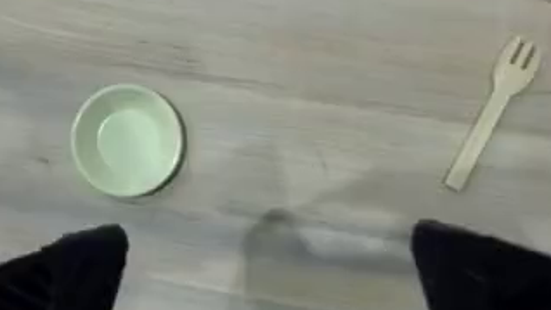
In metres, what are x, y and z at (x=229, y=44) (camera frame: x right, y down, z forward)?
(-0.033, -0.078, 0.455)

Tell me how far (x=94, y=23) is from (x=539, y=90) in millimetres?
316

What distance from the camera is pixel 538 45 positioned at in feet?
1.450

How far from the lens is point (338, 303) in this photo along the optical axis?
0.439 meters

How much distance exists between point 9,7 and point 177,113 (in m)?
0.147

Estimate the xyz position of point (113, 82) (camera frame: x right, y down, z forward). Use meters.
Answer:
(-0.117, -0.052, 0.458)

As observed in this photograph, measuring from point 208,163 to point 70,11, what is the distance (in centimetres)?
15.0

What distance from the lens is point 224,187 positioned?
44.9cm

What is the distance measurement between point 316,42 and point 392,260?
162mm

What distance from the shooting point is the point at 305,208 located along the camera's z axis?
445 millimetres

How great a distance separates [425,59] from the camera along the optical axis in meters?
0.446

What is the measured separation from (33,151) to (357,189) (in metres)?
0.235

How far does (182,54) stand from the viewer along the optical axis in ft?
1.498

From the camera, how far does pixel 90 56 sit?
46.0cm

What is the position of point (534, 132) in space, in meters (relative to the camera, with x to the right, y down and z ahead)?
(0.177, -0.015, 0.439)

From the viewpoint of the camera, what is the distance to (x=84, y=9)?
0.463 m

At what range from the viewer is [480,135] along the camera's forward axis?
1.435ft

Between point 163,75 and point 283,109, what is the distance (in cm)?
8.9
